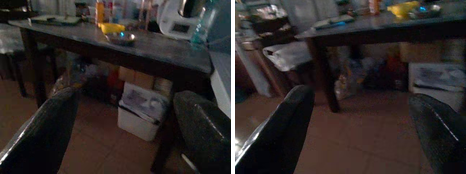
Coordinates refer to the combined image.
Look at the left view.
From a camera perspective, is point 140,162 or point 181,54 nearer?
point 181,54

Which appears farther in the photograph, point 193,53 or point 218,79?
point 193,53

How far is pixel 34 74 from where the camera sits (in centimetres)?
104.6

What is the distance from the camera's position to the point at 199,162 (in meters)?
0.071

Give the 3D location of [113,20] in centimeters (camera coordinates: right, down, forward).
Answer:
(-1.3, -47.3, 108.9)

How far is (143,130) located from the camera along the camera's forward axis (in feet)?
3.396

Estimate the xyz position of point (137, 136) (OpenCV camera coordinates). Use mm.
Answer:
(163, 390, 1100)

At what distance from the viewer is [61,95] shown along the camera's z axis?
0.261ft

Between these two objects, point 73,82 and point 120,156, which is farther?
point 73,82

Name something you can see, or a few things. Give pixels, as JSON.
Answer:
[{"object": "bowl", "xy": [121, 38]}]

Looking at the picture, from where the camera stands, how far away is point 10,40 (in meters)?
1.155

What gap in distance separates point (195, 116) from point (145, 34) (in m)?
0.907

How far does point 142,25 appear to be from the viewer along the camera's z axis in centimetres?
104.8

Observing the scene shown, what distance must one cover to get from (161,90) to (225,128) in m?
1.104

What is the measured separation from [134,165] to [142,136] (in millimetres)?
228

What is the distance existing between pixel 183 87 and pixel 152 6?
27.96 inches

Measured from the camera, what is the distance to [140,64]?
1.969 feet

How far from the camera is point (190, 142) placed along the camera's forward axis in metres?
0.079
